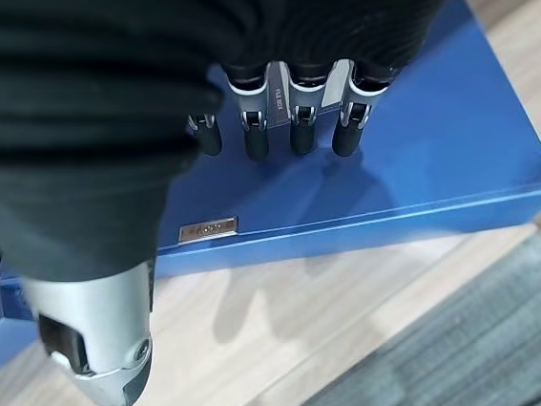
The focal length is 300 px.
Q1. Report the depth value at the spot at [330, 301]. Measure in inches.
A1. Approx. 7.5 in.

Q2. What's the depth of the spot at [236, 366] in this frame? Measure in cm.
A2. Approx. 18.8 cm.

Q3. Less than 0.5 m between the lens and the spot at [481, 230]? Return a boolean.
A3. True

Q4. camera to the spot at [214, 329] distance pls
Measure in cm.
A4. Approx. 20.1 cm.

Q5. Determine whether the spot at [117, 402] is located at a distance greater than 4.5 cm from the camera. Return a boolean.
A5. True

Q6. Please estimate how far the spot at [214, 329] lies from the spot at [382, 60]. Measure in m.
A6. Approx. 0.183 m.

